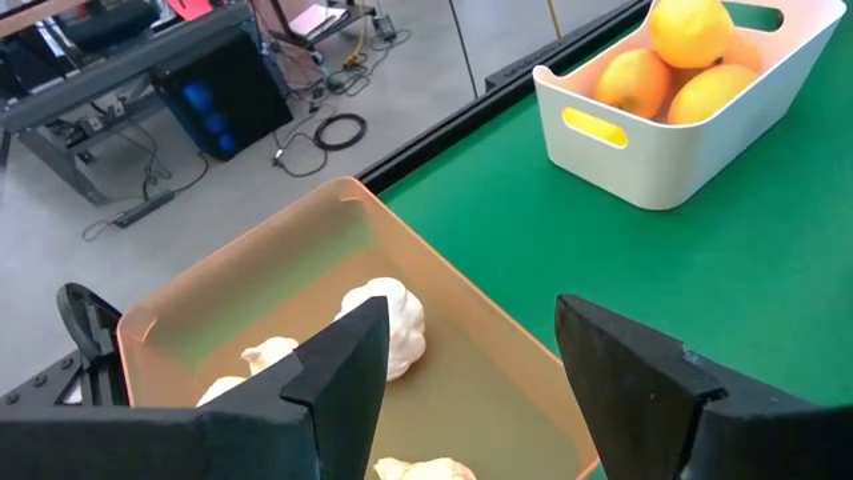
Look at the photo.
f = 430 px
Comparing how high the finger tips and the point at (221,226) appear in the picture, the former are lower.
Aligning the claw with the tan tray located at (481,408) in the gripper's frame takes 2.0 cm right and 12.4 cm down.
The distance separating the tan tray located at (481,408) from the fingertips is 16.7 cm.
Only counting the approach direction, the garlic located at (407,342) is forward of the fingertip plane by 13.0 cm.
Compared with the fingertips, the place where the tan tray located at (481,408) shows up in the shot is lower.
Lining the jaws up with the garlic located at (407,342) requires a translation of 2.4 cm left and 9.1 cm down.
